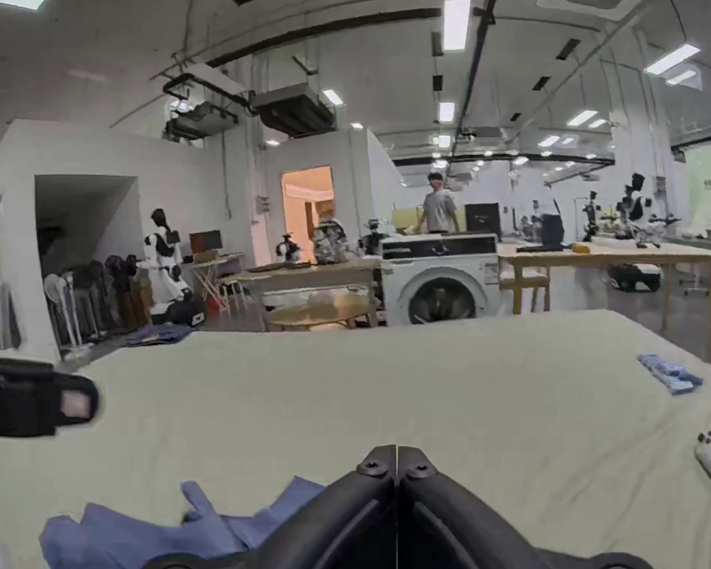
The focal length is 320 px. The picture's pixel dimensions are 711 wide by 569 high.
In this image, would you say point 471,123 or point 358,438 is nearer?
point 358,438

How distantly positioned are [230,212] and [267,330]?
194.74 inches

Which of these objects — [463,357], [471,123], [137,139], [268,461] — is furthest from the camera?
[471,123]

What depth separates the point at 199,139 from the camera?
6100mm

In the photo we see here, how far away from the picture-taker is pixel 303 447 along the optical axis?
50.9 cm

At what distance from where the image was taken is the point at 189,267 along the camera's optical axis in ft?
15.165

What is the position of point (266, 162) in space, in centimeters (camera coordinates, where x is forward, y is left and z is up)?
(675.0, 203.0, 274.1)

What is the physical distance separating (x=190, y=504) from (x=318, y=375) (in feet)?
1.545

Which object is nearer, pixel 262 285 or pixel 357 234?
pixel 262 285

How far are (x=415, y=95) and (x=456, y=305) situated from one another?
28.683 ft

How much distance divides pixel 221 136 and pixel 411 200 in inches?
203.78

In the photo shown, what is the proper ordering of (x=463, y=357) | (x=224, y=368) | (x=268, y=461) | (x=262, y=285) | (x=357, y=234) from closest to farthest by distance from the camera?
(x=268, y=461), (x=463, y=357), (x=224, y=368), (x=262, y=285), (x=357, y=234)

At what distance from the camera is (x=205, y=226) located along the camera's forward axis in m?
5.959

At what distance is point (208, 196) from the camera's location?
604.6cm

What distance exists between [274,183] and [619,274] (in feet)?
21.873

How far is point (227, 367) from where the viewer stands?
2.981 ft

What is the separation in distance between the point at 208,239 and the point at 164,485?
5.797 meters

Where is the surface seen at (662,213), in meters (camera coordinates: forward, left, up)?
(4.155, -5.893, 1.556)

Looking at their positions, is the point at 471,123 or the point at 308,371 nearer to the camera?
the point at 308,371

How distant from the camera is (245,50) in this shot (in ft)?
11.860

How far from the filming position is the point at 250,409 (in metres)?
0.655

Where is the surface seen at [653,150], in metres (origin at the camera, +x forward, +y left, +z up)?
(4.077, -5.764, 2.864)

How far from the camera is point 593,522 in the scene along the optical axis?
9.26 inches
